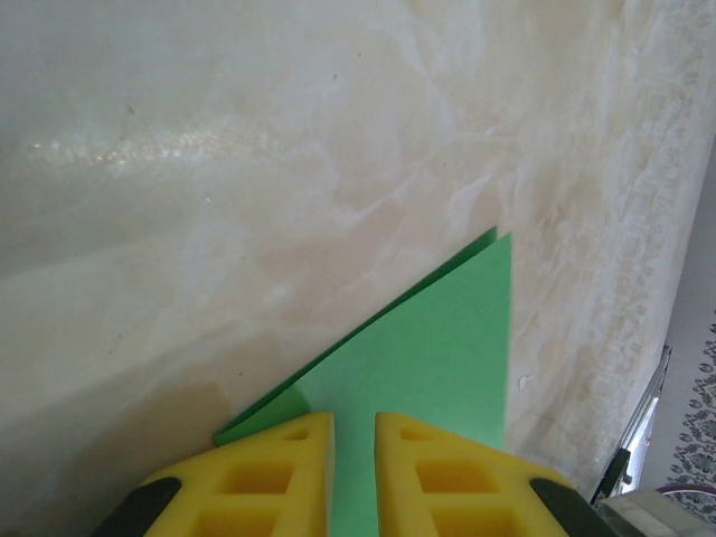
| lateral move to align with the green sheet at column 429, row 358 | 2 cm to the right |
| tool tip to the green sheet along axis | 3 cm |
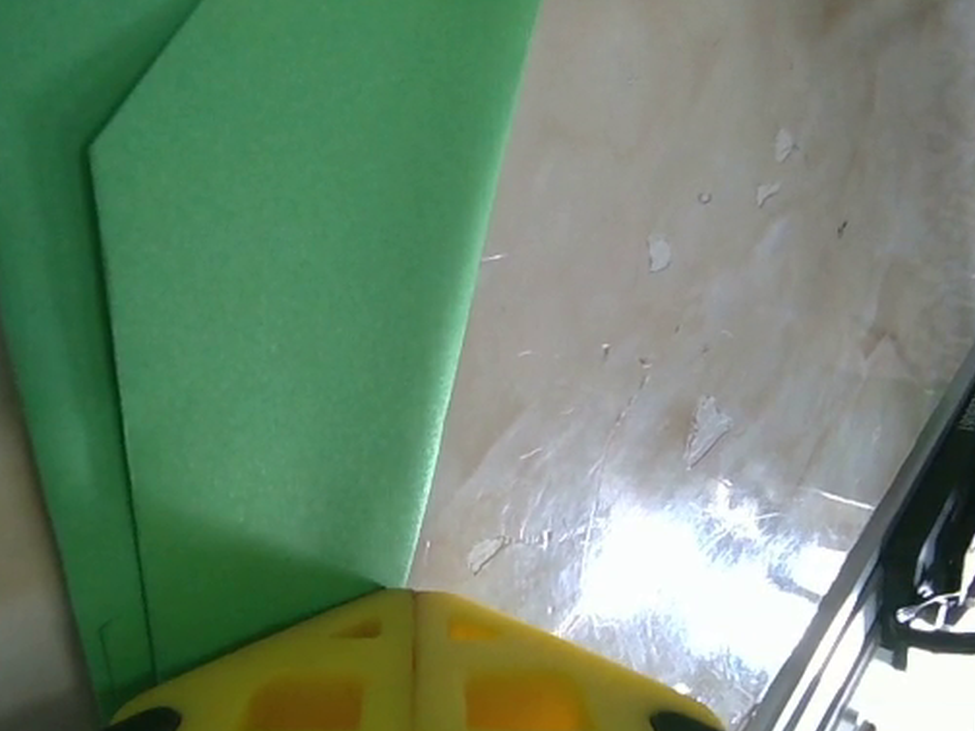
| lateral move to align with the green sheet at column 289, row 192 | 1 cm to the left |
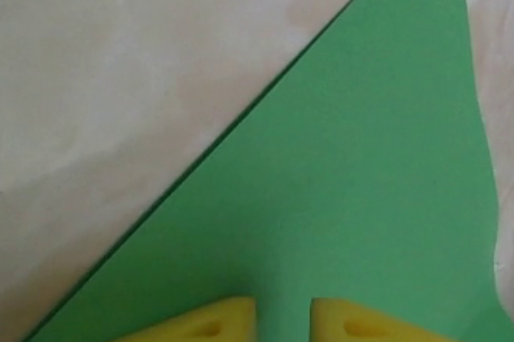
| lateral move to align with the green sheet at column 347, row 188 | 1 cm to the right |
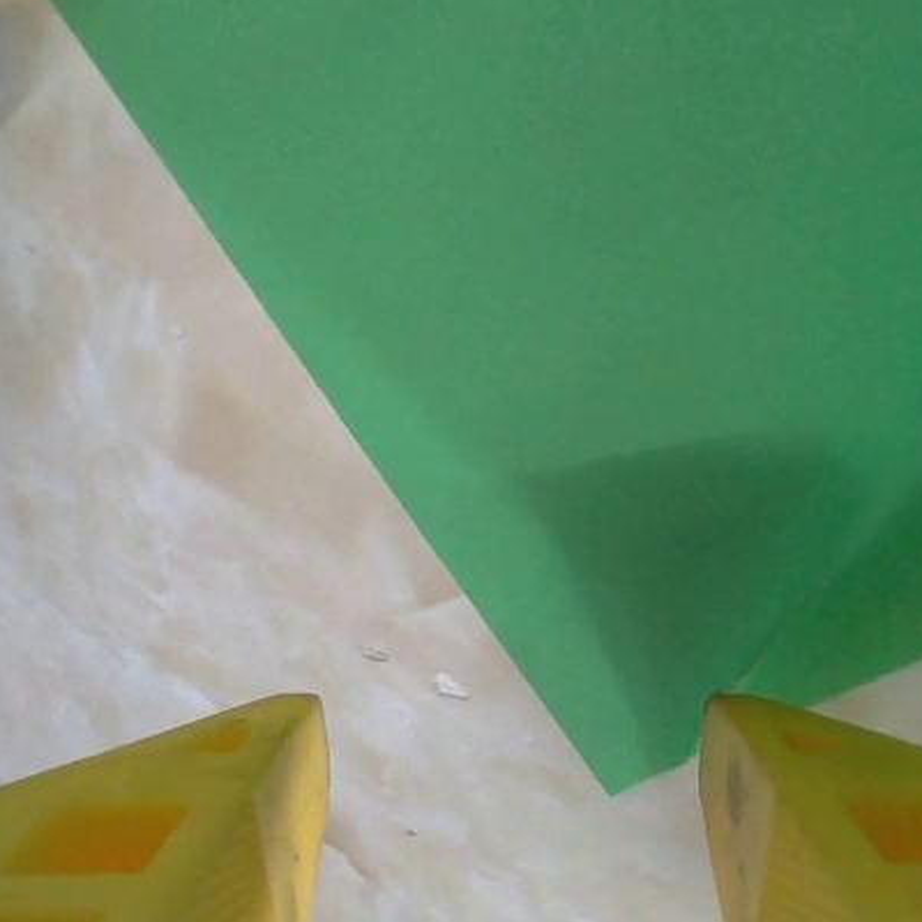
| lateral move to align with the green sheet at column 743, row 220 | 2 cm to the right |
